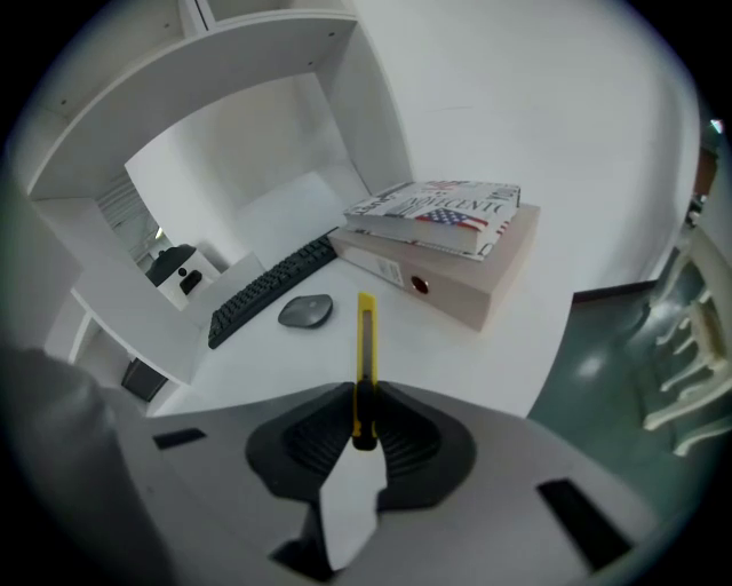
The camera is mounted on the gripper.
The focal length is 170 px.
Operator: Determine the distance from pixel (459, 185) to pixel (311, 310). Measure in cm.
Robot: 29.8 centimeters
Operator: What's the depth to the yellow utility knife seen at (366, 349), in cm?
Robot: 11.3 centimeters
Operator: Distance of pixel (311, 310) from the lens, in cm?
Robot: 24.1 centimeters
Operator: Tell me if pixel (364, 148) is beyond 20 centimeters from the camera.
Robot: yes
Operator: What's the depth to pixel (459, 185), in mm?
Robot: 229 millimeters
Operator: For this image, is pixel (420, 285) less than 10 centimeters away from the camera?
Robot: no
